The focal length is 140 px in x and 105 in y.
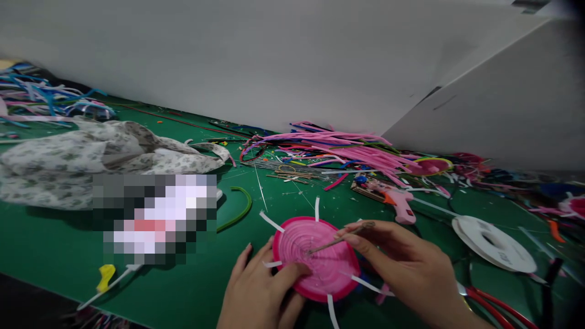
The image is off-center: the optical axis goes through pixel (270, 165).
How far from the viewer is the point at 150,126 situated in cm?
48.2

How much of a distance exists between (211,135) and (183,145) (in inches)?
6.14

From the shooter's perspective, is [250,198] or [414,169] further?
[414,169]

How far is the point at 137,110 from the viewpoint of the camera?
544 mm

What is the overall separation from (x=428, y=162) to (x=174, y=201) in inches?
26.62

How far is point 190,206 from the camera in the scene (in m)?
0.245

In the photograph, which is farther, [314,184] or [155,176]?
[314,184]

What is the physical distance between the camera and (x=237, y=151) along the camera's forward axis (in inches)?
16.81

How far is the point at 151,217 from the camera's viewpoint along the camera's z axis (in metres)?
0.210

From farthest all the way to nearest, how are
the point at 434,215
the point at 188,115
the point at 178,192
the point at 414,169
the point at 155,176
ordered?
the point at 188,115 > the point at 414,169 > the point at 434,215 > the point at 155,176 > the point at 178,192

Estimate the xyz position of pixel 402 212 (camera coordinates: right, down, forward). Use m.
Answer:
(0.266, 0.126, 0.286)

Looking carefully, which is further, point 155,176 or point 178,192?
point 155,176

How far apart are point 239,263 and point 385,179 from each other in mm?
458

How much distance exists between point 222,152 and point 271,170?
13.8 centimetres

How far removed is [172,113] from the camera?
0.573m

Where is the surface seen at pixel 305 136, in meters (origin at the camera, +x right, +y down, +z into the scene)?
(0.116, -0.128, 0.469)

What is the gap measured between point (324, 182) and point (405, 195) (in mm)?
176

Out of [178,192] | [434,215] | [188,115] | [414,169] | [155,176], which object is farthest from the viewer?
[188,115]

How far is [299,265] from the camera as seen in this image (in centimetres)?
17.1

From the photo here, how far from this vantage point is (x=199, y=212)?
0.835 feet

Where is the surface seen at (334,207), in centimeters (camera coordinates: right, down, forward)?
(14.2, 12.2, 31.6)

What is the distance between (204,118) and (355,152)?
0.585 m

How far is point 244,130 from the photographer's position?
1.759 feet
